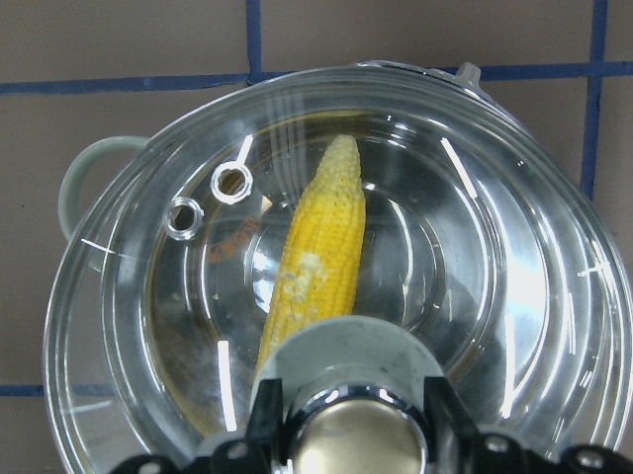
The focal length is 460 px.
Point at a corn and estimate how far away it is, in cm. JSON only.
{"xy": [317, 276], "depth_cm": 25.5}
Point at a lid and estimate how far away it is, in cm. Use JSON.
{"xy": [489, 257], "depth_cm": 26.6}
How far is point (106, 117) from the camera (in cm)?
33.8
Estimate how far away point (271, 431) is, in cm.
12.2
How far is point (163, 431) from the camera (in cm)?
22.9
